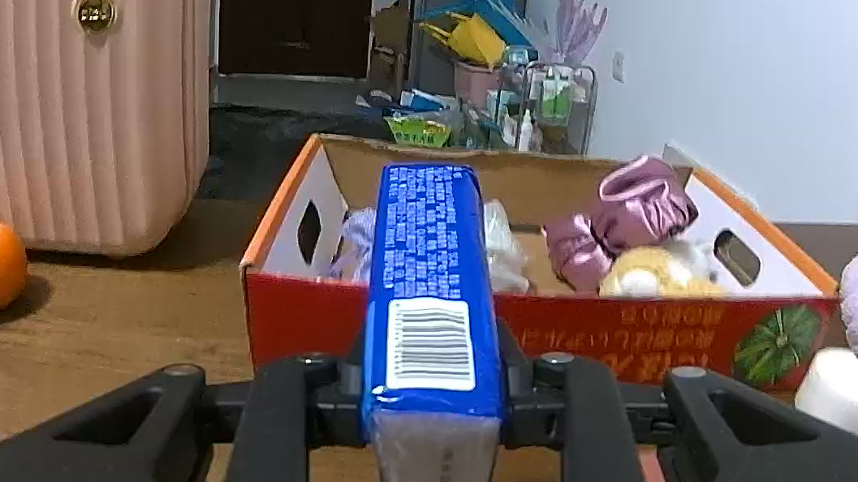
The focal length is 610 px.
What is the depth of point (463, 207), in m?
0.138
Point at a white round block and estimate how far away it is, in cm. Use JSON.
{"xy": [838, 393], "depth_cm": 26.5}
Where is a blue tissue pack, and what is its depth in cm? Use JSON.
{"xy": [433, 371], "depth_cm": 10.1}
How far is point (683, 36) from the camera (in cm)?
141.7
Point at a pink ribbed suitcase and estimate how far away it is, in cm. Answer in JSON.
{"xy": [27, 49], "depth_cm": 31.2}
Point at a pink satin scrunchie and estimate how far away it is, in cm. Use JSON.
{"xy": [644, 206], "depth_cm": 36.8}
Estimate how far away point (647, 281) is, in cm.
32.5
